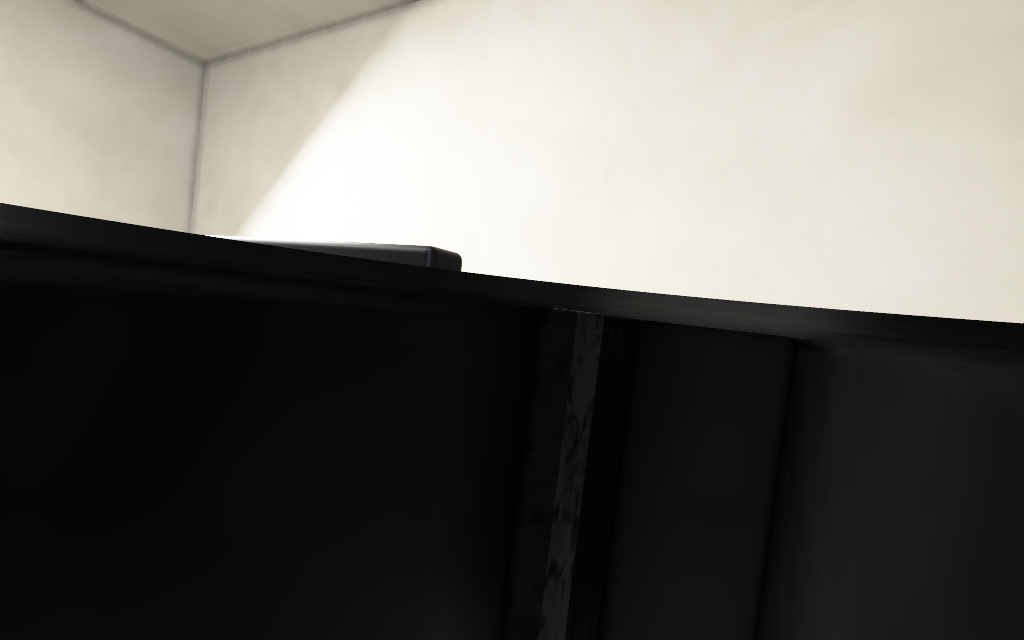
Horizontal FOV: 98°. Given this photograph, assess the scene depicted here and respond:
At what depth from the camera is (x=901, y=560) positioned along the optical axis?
0.104 metres

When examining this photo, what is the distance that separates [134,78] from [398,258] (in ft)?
9.137

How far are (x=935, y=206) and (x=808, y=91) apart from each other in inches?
15.75

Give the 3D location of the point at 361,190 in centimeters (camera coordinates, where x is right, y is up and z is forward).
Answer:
(-63.8, 54.9, 189.3)

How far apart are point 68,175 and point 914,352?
3.025m

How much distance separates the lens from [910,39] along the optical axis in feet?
3.391

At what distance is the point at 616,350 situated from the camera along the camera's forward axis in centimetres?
45.9

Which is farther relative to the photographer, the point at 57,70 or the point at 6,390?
the point at 57,70

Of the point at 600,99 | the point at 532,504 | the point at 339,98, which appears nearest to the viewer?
the point at 532,504

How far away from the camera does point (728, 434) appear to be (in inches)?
18.77

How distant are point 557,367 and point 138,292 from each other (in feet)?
0.711

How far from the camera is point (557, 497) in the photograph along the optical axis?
0.287m

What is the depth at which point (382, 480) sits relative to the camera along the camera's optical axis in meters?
0.181

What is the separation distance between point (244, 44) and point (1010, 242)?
3.006 m

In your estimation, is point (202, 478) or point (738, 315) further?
point (202, 478)

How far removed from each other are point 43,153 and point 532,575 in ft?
9.475

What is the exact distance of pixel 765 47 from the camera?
46.32 inches

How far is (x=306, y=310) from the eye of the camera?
5.57 inches

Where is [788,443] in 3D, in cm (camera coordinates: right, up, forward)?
(25.2, -11.2, 40.7)

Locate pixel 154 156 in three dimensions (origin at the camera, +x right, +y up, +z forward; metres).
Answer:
(-1.898, 0.868, 2.372)

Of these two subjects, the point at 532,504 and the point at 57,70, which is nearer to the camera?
the point at 532,504

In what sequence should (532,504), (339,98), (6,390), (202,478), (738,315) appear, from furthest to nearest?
(339,98)
(532,504)
(202,478)
(6,390)
(738,315)

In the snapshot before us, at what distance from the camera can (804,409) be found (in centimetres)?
32.3
